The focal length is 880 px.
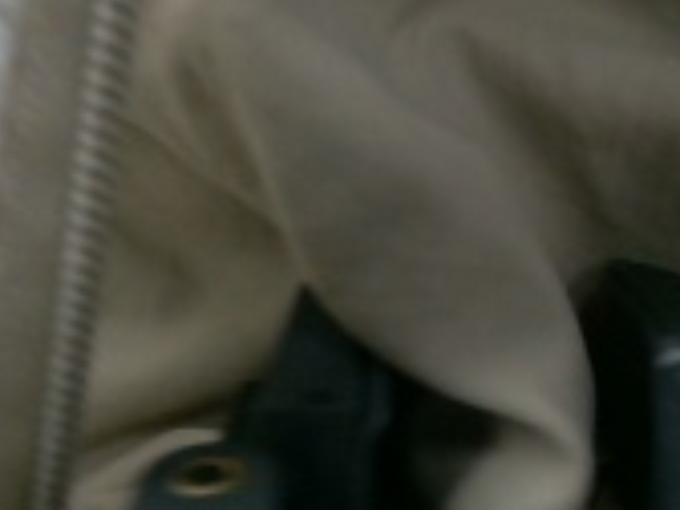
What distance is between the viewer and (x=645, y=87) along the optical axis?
88 millimetres

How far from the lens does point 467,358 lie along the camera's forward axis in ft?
0.27

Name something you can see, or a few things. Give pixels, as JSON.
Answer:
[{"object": "zip", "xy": [99, 95]}]

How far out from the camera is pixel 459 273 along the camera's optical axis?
0.08m

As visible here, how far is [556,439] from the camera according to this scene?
80 mm

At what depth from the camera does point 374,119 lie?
0.265ft

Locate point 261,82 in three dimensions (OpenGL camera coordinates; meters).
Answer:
(-0.007, 0.015, -0.081)

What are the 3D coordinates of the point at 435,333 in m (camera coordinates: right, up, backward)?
(0.009, -0.007, -0.082)

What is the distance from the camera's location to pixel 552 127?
8.9 centimetres

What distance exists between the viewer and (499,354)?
8.1cm

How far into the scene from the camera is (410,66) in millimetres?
87
